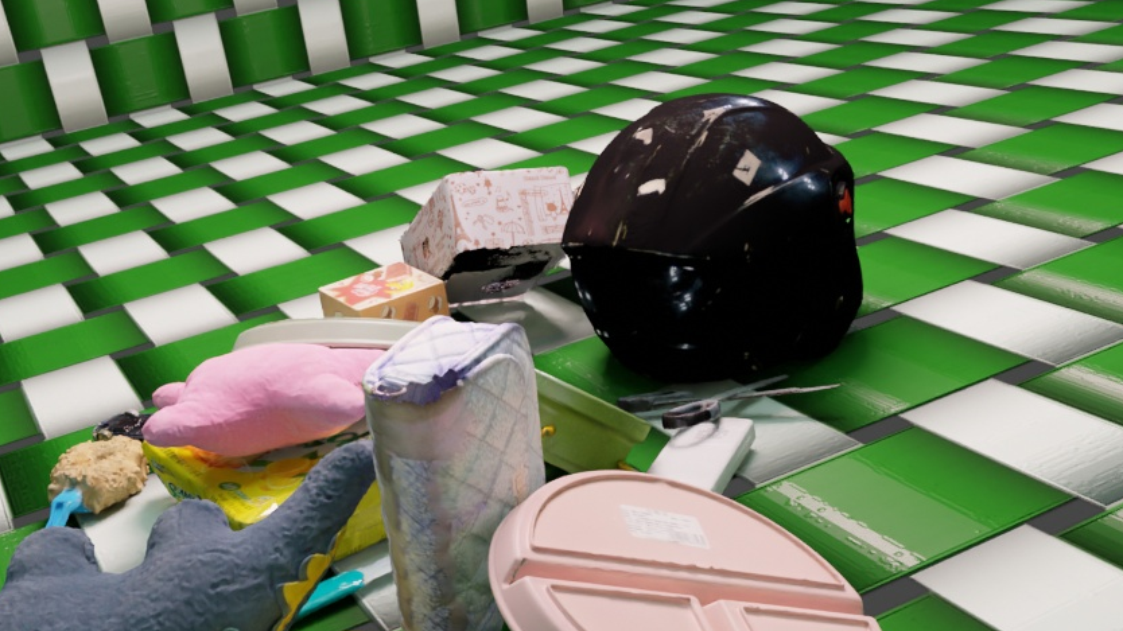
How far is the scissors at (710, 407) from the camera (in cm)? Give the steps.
Edge pixels: (623, 410), (839, 384)
Physical size across the line of sight ≈ 17.3 cm
Size in pixels = √((839 - 623)² + (410 - 384)²) = 218 px
Focal length ≈ 1240 px
Depth = focal length · physical size / size in pixels = 1240 · 17.3 / 218 = 98.4 cm
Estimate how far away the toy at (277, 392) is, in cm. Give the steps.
Edge pixels: (153, 399), (365, 399)
Physical size across the line of sight ≈ 15.5 cm
Size in pixels = 365 - 153 = 212 px
Depth = focal length · physical size / size in pixels = 1240 · 15.5 / 212 = 90.7 cm
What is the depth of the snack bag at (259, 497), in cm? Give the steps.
Edge pixels: (168, 491), (375, 482)
Physical size across the line of sight ≈ 15.7 cm
Size in pixels = √((375 - 168)² + (491 - 482)²) = 207 px
Depth = focal length · physical size / size in pixels = 1240 · 15.7 / 207 = 94.0 cm
